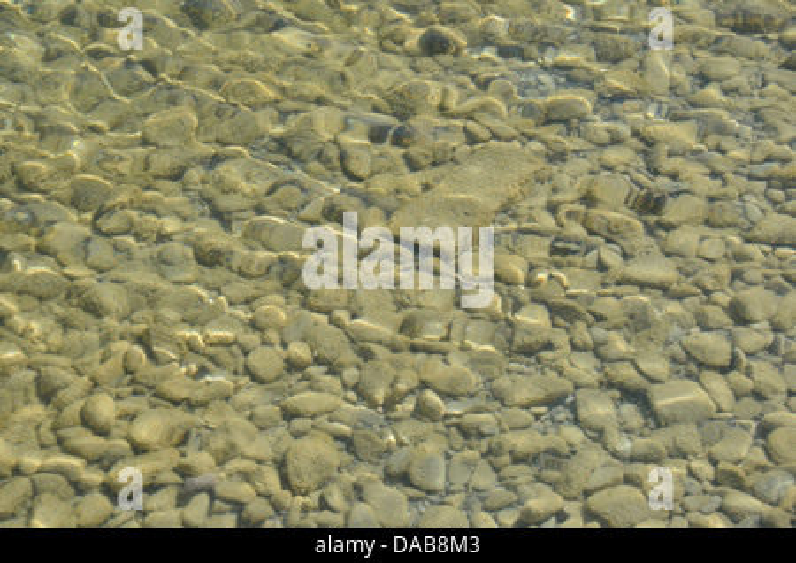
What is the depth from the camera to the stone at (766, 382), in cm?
285.5
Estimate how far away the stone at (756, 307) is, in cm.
308.0
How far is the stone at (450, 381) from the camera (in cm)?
285.9
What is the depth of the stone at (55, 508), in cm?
246.3
